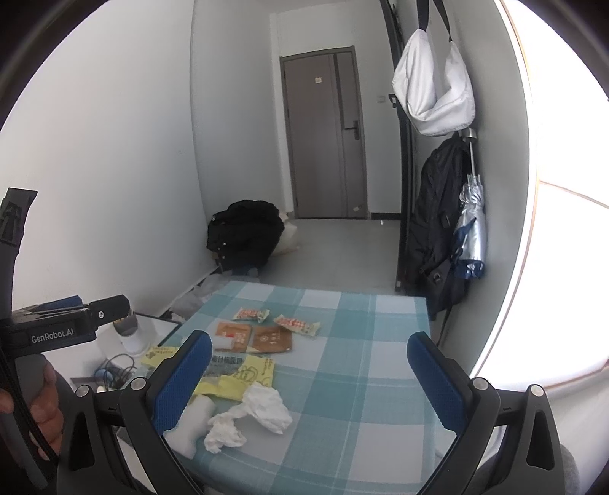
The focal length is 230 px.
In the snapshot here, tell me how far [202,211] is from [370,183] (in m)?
1.770

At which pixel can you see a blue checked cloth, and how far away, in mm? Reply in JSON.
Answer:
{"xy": [362, 343], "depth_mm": 343}

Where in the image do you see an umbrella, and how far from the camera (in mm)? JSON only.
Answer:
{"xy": [470, 229], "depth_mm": 399}

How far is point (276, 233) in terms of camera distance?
138.3 cm

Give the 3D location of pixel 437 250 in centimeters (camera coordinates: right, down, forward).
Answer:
(29.7, -3.3, 49.5)

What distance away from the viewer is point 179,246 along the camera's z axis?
1148mm

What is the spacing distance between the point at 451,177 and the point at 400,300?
0.984 ft

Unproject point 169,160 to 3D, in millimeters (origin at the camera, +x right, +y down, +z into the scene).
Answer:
(-752, -558, 999)

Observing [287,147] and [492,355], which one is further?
[287,147]

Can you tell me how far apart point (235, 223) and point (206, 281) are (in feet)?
1.197

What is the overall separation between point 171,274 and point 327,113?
217.3 cm

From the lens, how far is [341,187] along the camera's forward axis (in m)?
2.475

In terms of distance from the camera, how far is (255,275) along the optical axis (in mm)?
1494

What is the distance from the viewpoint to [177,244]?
113.7cm

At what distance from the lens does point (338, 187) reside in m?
2.483

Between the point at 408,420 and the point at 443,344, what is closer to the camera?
the point at 408,420

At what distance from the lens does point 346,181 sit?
7.974 feet

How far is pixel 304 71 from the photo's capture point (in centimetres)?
195.1

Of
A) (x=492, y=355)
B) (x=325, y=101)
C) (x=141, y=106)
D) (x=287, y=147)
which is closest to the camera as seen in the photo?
(x=492, y=355)
